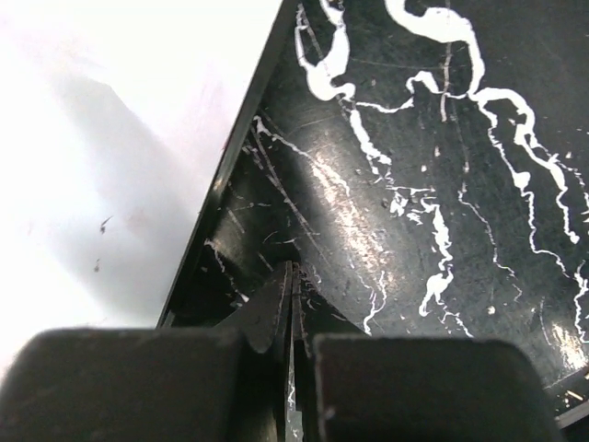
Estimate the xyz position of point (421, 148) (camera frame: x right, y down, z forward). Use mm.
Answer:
(51, -31, 145)

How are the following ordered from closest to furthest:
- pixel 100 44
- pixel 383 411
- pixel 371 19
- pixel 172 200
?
pixel 383 411
pixel 100 44
pixel 172 200
pixel 371 19

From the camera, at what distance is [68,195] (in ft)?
0.304

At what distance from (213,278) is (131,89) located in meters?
0.083

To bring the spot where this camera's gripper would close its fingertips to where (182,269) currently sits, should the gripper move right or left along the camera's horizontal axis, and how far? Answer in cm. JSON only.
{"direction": "left", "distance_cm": 3.7}

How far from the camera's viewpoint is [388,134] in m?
0.143

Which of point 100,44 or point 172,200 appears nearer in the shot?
point 100,44

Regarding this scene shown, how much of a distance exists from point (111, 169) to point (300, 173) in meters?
0.070

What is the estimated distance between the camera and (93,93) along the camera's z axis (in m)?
0.087

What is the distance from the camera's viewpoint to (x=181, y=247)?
0.389 ft

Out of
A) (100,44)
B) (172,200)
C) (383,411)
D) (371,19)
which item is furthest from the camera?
(371,19)

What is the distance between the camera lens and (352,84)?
0.451ft

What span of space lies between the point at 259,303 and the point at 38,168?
0.066 meters

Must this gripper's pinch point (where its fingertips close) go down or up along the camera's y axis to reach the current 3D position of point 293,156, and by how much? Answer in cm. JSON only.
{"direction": "up", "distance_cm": 4.6}

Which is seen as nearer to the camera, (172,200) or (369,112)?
(172,200)

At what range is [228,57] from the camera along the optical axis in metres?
0.102

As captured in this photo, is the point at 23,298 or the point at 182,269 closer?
the point at 23,298

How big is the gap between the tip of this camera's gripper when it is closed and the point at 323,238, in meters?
0.019

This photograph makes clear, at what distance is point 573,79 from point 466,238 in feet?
0.248

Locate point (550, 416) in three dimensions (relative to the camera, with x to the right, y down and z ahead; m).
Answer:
(0.021, 0.016, 0.030)

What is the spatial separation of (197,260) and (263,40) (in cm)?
8.7

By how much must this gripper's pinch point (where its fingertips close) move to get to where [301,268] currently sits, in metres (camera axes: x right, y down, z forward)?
(0.004, -0.001, 0.002)

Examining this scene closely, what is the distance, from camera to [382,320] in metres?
0.160

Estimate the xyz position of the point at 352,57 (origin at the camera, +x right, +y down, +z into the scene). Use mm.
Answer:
(22, -63, 135)

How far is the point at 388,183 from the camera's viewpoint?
0.147m

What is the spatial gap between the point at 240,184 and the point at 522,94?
0.118m

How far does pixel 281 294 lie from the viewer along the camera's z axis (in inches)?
4.54
